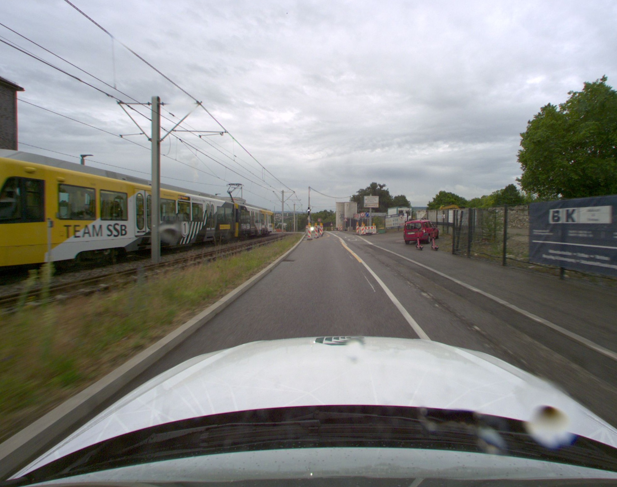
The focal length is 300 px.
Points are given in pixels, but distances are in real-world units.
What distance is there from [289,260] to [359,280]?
18.5 ft

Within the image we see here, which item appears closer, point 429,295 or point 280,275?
point 429,295

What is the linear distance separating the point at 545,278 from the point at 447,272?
2479mm

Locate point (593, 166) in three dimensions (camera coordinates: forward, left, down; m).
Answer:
(42.86, -45.31, -12.04)

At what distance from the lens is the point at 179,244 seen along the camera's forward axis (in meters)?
17.9

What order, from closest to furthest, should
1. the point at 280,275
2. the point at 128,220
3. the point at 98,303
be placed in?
the point at 98,303 < the point at 280,275 < the point at 128,220

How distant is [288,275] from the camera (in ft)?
30.5

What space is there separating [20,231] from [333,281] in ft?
29.6

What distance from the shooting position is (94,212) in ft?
38.7

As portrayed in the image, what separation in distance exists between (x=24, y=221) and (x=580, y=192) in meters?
66.9

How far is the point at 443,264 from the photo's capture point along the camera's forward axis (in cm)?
1037

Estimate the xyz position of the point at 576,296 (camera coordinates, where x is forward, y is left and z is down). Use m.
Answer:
(5.75, -5.52, 1.07)

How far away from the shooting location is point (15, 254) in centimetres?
926

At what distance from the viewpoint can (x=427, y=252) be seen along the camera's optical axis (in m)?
15.1

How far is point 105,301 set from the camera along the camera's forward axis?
15.7 ft

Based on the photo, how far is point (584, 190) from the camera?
1841 inches

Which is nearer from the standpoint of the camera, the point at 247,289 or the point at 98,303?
the point at 98,303

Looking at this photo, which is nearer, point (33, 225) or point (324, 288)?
point (324, 288)

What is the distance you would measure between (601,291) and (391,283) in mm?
4494

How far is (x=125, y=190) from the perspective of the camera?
1341 cm

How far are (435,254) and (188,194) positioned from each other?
14.9 m

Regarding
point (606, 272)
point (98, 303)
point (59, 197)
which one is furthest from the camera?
point (59, 197)

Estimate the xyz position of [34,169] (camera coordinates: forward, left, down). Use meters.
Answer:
(9.58, 8.04, -2.19)
